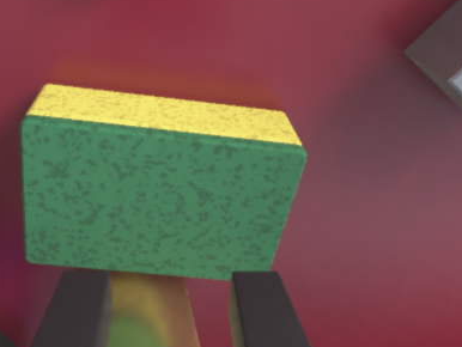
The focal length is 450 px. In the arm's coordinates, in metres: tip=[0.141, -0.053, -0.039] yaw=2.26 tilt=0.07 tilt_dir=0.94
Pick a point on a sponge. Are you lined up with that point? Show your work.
Sponge: at (154, 183)
Going straight down, the gripper lands at: (168, 154)
Gap right in the image ≈ -0.005 m
Gap up in the image ≈ -0.012 m
Image right, in the arm's axes = (cos(yaw), sin(yaw)) = (cos(2.26), sin(2.26)) = (-0.636, 0.772)
Image up, in the arm's axes = (-sin(yaw), cos(yaw)) = (-0.772, -0.636)
Move = gap right × image right + gap up × image up = -0.005 × (-0.636, 0.772) + (-0.012) × (-0.772, -0.636) = (0.012, 0.004) m
Target = tip + move = (0.141, -0.053) + (0.012, 0.004) = (0.153, -0.049) m
Length of the move = √(0.012² + 0.004²) = 0.013 m
Lined up (within 0.02 m)? 0.013 < 0.02, so yes
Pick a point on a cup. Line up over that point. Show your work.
Cup: at (151, 327)
Going straight down, the gripper lands at: (168, 154)
Gap right in the image ≈ -0.007 m
Gap up in the image ≈ -0.065 m
Image right, in the arm's axes = (cos(yaw), sin(yaw)) = (cos(2.26), sin(2.26)) = (-0.636, 0.772)
Image up, in the arm's axes = (-sin(yaw), cos(yaw)) = (-0.772, -0.636)
Move = gap right × image right + gap up × image up = -0.007 × (-0.636, 0.772) + (-0.065) × (-0.772, -0.636) = (0.055, 0.036) m
Target = tip + move = (0.141, -0.053) + (0.055, 0.036) = (0.196, -0.017) m
Length of the move = √(0.055² + 0.036²) = 0.066 m
Already lined up (within 0.02 m)? 0.066 ≥ 0.02, so no
